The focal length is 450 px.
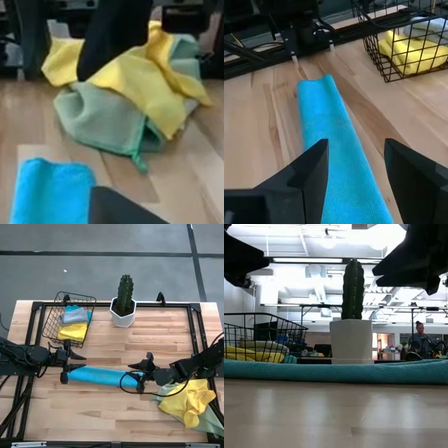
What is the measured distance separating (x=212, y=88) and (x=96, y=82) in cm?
25.3

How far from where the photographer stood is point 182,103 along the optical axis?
1.880 feet

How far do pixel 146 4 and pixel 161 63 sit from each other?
0.846ft

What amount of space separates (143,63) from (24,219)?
26.1 centimetres

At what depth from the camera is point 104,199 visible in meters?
0.099

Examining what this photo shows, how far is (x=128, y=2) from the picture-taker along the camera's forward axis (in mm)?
324

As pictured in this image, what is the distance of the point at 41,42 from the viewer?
341mm

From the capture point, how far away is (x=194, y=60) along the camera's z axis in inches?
27.38

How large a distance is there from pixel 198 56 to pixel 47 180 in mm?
375

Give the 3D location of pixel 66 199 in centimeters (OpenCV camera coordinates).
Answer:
(-4.3, 8.1, 41.3)

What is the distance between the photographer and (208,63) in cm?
72.9

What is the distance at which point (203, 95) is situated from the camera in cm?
63.2

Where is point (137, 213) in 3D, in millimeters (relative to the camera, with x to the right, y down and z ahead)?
(5, 20, 91)

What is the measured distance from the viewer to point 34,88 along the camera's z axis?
25.18 inches

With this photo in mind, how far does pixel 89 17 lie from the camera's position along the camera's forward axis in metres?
0.361

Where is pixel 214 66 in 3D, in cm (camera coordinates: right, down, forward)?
(14.8, -6.8, 73.0)

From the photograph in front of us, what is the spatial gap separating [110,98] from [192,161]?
4.34 inches
